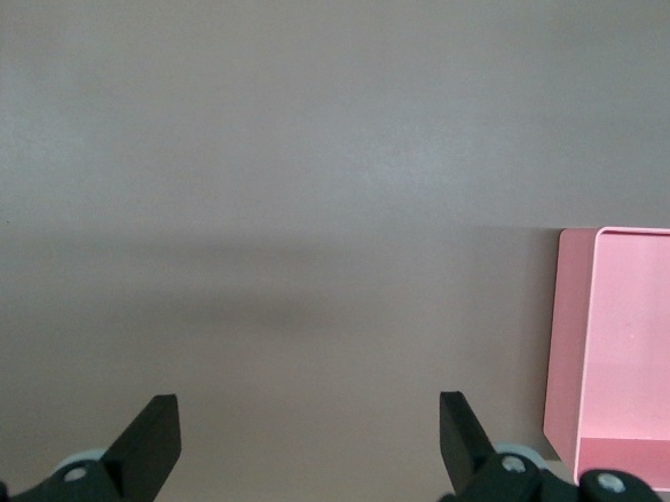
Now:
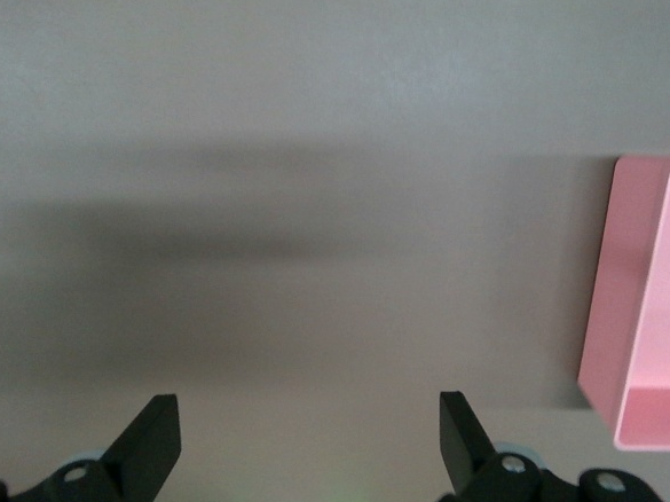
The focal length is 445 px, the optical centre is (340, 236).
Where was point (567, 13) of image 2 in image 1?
[514, 118]
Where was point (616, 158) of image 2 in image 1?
[560, 230]
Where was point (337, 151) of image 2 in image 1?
[331, 218]
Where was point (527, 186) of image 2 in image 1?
[489, 252]
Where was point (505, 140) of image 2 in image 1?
[469, 213]
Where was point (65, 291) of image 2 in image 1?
[81, 331]
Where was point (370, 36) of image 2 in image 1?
[361, 128]
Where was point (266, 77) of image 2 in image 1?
[276, 156]
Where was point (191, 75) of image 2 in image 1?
[215, 151]
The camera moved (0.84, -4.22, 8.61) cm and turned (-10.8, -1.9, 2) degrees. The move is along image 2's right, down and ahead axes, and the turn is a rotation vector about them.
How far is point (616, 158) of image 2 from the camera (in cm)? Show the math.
In image 1: (560, 230)
Lens distortion: small
With the camera's turn undone = (560, 230) rotated by (10.8, 1.9, -2) degrees = (582, 136)
Parallax in x = 582 - 616 = -34 px
Pixels from centre = 582 - 340 = 242 px
Depth = (focal length * move right - pixels from centre * move ahead) / parallax = (445 * 0.84 - 242 * 8.61) / (-34) = (373.8 - 2083.62) / (-34) = -1709.82 / (-34) = 50.3 cm
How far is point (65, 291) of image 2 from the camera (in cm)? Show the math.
In image 1: (81, 331)
Lens distortion: small
With the camera's turn undone = (81, 331) rotated by (10.8, 1.9, -2) degrees = (108, 253)
Parallax in x = 108 - 65 = 43 px
Pixels from centre = 108 - 340 = -232 px
Depth = (focal length * move right - pixels from centre * move ahead) / parallax = (445 * 0.84 - (-232) * 8.61) / 43 = (373.8 - (-1997.52)) / 43 = 2371.32 / 43 = 55.1 cm
